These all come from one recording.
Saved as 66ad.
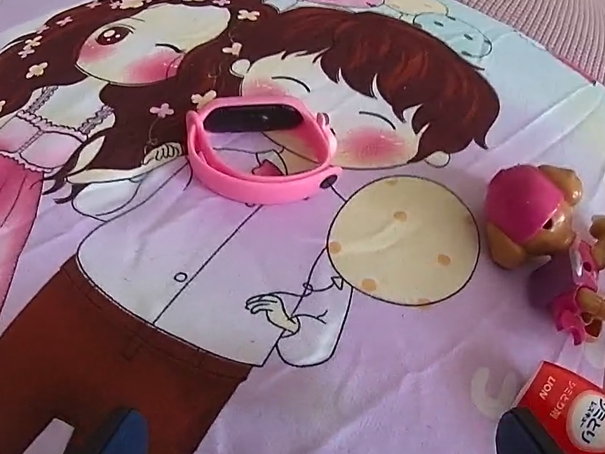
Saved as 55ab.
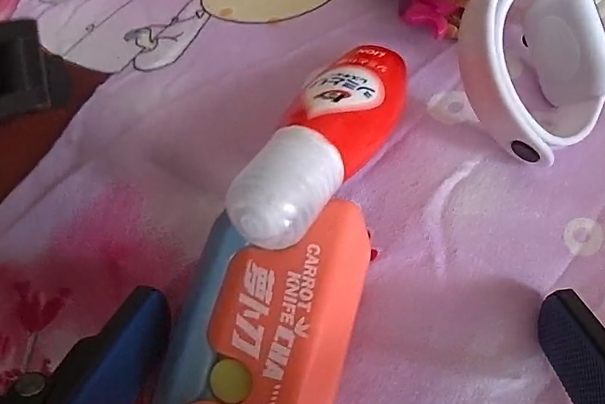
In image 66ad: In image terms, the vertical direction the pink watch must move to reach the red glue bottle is down.
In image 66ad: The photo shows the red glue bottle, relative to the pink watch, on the right.
